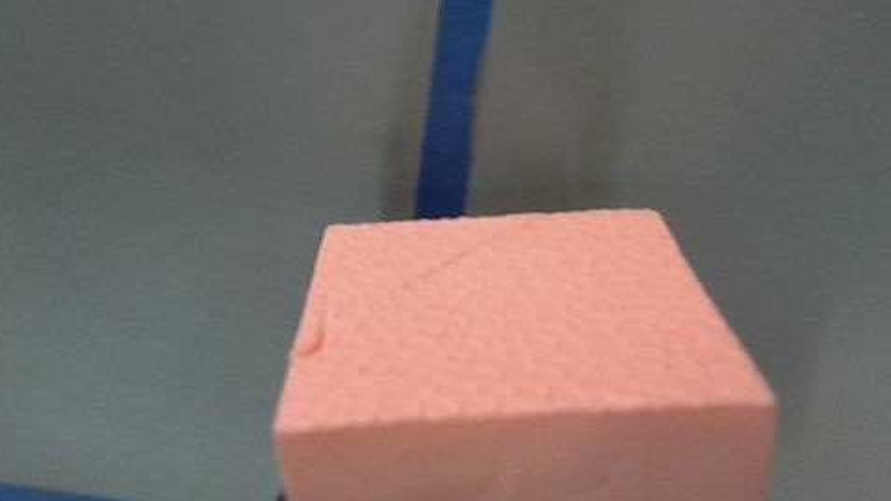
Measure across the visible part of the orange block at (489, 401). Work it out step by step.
Real span ≈ 5.9 cm
Edge pixels: (281, 401), (773, 401)
Apparent span = 773 − 281 = 492 px
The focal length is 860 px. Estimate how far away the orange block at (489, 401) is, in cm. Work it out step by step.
Depth = focal length × real span ÷ apparent span = 860 × 5.9 ÷ 492 = 10.3 cm
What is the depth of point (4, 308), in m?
0.182
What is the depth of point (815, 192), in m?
0.171
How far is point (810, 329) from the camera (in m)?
0.177
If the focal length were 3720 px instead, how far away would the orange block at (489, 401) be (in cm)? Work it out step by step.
Depth = focal length × real span ÷ apparent span = 3720 × 5.9 ÷ 492 = 44.6 cm
